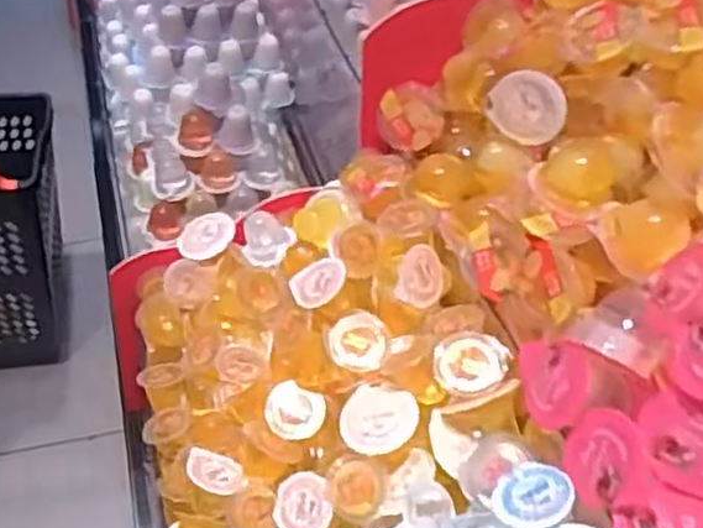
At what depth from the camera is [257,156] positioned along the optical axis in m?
0.908

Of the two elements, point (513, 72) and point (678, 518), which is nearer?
point (678, 518)

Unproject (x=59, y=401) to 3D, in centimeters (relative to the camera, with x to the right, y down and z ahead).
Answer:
(-67.4, 31.7, 179.8)

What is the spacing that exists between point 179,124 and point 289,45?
1.085 ft

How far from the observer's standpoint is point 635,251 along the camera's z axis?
23.17 inches

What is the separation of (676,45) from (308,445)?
0.387 metres

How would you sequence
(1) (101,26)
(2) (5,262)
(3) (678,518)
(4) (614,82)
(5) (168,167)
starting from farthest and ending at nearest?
(2) (5,262) → (1) (101,26) → (5) (168,167) → (4) (614,82) → (3) (678,518)

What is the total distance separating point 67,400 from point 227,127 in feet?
3.751

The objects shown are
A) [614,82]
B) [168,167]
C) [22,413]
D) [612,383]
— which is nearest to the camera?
[612,383]

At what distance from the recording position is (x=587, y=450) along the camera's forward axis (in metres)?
0.524

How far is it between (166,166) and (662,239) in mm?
506

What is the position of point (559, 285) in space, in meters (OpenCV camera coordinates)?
(0.128, 0.013, 0.565)

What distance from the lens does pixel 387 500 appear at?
58.9 centimetres

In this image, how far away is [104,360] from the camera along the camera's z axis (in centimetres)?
182.1

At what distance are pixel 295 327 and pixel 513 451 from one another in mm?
193

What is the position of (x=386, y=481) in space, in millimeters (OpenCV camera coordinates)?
(20, 154, 598)

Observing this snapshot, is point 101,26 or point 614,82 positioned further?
point 101,26

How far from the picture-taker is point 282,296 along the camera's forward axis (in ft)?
2.287

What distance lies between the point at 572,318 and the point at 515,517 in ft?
0.437

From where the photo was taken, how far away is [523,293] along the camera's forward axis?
1.954 feet

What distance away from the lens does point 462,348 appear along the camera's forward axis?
0.595 metres

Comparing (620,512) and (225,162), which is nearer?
(620,512)

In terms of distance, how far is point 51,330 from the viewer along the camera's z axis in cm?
170.1
